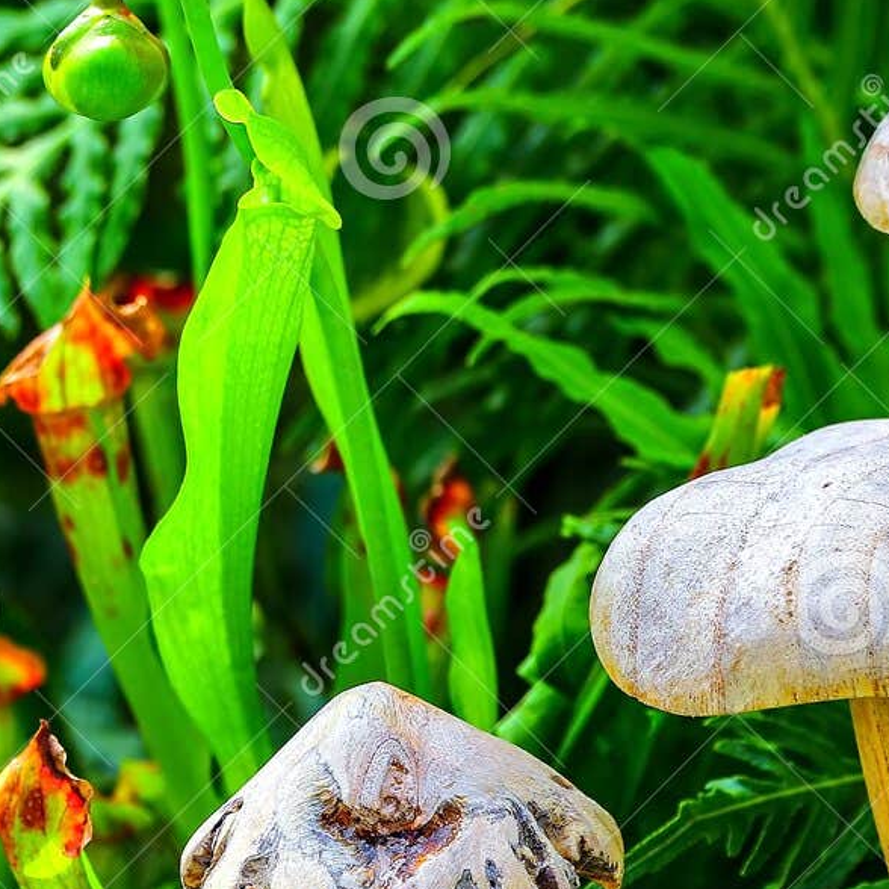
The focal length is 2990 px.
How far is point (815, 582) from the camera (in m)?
0.569
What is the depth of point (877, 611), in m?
0.566
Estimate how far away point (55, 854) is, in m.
0.662
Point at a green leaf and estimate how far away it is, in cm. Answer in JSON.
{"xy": [230, 475], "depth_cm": 68.2}
